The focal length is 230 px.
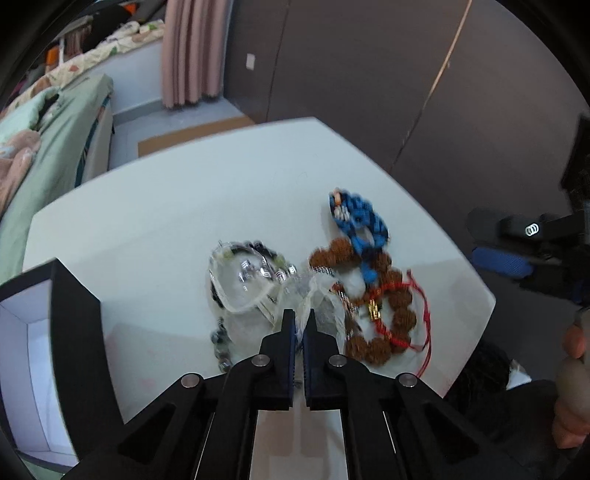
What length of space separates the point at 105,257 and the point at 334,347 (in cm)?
18.2

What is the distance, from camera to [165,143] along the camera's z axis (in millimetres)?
926

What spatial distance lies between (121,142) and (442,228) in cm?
157.5

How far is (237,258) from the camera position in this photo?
162 mm

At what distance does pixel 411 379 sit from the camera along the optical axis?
0.06m

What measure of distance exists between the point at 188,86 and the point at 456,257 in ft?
5.35

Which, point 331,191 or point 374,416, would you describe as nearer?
point 374,416

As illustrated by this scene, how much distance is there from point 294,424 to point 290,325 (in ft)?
0.21

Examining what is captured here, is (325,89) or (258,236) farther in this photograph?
(325,89)

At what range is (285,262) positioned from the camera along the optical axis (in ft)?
0.54

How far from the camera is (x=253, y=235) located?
17.5cm

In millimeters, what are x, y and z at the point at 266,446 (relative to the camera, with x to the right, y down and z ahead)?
(-18, 109, 96)

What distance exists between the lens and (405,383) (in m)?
0.06

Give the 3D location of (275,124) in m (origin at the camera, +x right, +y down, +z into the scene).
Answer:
(-0.030, -0.185, 0.281)

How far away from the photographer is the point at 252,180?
20.9 centimetres

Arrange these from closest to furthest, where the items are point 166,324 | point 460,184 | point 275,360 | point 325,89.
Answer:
point 275,360 → point 166,324 → point 460,184 → point 325,89

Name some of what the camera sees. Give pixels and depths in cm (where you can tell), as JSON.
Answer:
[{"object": "clear bag", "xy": [316, 291]}, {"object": "blue braided bracelet", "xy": [356, 218]}, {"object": "brown bead bracelet", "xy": [399, 317]}, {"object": "white table", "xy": [155, 229], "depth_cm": 16.0}, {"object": "red cord bracelet", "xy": [400, 343]}]

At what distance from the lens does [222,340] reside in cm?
12.7
